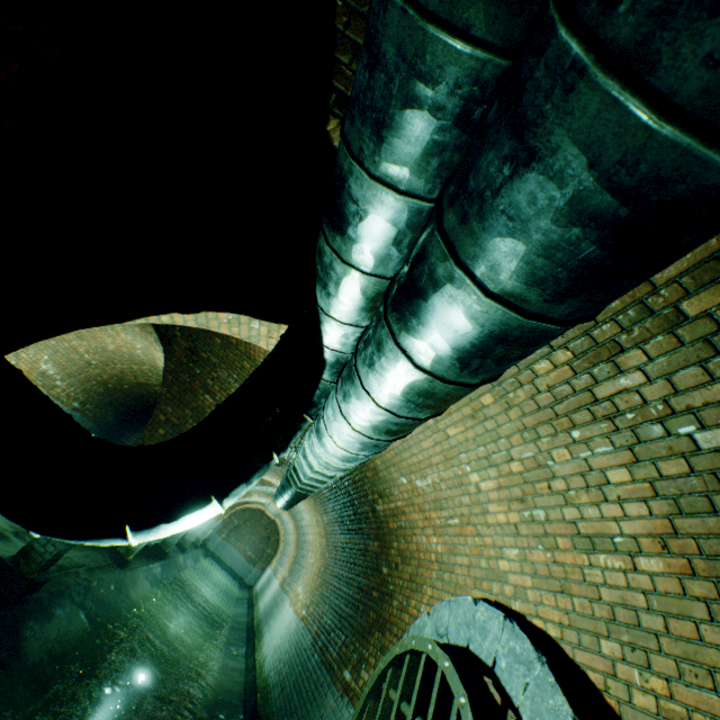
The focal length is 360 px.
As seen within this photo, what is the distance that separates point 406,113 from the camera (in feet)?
3.85

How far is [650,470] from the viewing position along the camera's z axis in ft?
6.31

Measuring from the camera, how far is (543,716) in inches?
84.0

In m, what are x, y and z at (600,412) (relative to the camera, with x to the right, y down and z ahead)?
(1.40, 0.30, 2.09)

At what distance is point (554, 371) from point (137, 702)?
875cm

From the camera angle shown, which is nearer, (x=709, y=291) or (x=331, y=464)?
(x=709, y=291)

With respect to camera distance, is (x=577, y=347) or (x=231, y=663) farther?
(x=231, y=663)

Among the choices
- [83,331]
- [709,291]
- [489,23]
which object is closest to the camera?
[489,23]

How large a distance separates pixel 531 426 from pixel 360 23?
2.51 meters

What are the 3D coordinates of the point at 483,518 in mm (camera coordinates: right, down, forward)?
(1149, 1474, 3357)

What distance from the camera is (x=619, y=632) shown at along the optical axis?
2100 millimetres

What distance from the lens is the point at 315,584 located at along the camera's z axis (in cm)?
1030

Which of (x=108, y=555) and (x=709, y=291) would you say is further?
(x=108, y=555)

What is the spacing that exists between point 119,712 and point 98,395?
9.45 metres

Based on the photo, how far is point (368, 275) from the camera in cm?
184

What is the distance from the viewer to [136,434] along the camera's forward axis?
662 inches

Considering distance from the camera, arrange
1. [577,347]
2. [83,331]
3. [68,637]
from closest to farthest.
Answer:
[577,347] < [68,637] < [83,331]

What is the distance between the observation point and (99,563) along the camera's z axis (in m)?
8.70

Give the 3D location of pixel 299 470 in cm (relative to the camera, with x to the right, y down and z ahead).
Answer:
(-75, 139, 451)

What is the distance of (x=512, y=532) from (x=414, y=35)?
10.7 feet

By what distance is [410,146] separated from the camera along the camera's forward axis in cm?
125

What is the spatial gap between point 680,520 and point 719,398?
2.24ft

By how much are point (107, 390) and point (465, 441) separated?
43.7ft
